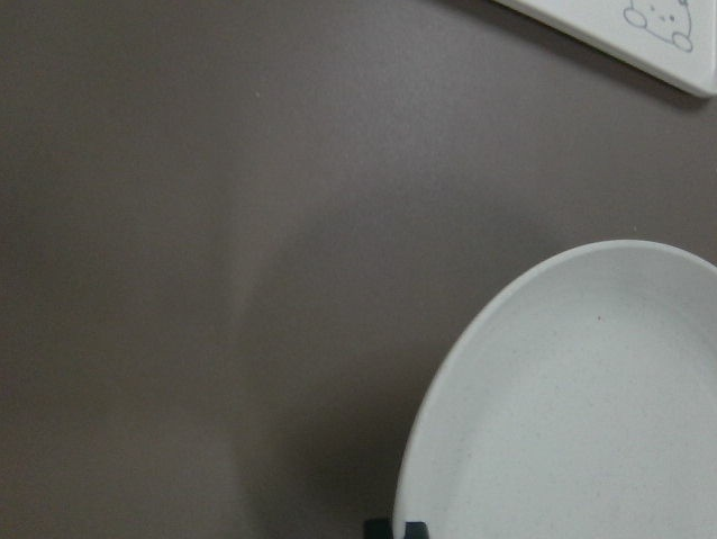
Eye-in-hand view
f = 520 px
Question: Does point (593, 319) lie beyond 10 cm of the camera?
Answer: Yes.

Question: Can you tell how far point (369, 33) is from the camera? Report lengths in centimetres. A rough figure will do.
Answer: 26

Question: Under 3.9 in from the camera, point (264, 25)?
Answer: No.

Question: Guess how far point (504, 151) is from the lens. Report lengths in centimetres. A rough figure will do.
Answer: 27

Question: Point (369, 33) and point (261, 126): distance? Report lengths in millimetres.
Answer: 76

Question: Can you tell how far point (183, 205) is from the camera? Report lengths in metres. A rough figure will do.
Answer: 0.21

